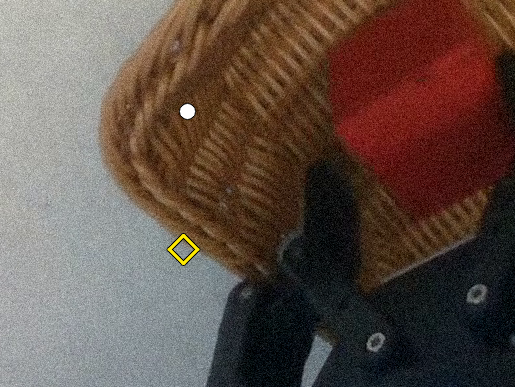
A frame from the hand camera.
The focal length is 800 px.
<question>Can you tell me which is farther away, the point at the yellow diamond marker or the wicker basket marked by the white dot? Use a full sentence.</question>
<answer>Between the point at the yellow diamond marker and the wicker basket marked by the white dot, the more distant from the lens is the point at the yellow diamond marker.</answer>
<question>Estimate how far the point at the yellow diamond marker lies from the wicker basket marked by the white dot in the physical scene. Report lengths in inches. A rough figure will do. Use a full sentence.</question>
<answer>The point at the yellow diamond marker lies at a distance from the wicker basket marked by the white dot of about 4 inches.</answer>
